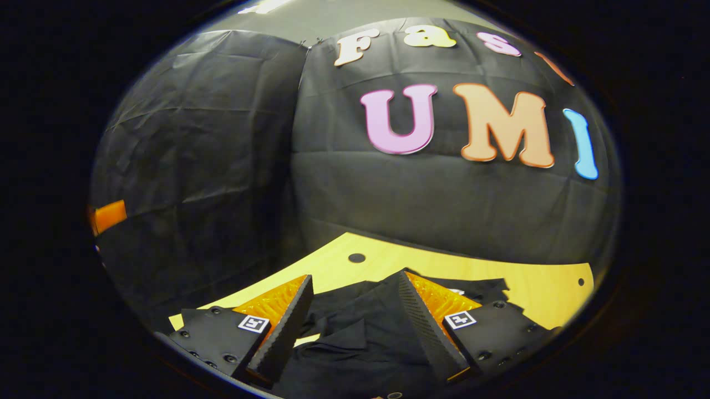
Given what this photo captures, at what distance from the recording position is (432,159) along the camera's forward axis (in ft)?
1.764

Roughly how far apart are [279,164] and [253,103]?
388mm

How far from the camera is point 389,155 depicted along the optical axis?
24.10 inches

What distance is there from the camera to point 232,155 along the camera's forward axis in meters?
0.619

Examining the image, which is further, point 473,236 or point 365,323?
point 473,236

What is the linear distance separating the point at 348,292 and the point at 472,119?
665 mm

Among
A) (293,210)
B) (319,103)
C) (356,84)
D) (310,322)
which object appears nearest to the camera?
(310,322)

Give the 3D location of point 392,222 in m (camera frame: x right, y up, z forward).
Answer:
(0.157, -0.024, 0.688)

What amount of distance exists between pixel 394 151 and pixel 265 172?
58.9 cm

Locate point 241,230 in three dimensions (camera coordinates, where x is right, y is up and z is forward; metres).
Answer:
(-0.519, -0.075, 0.746)

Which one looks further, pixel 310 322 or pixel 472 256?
pixel 472 256

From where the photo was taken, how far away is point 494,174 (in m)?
0.426

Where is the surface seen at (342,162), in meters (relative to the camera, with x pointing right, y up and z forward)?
(-0.036, 0.255, 0.727)

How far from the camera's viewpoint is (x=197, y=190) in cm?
53.5

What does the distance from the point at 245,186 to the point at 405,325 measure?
2.694 ft

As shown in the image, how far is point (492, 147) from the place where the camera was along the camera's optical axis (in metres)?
0.402

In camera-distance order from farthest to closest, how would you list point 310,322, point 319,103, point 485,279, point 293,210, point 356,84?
1. point 293,210
2. point 319,103
3. point 356,84
4. point 485,279
5. point 310,322

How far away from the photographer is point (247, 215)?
0.760 metres

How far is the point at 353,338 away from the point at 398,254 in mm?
355

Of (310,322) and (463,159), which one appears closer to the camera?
(310,322)

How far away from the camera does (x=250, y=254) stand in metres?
0.812

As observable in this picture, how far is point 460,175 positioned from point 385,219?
0.336 metres

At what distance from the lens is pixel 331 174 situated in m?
0.777
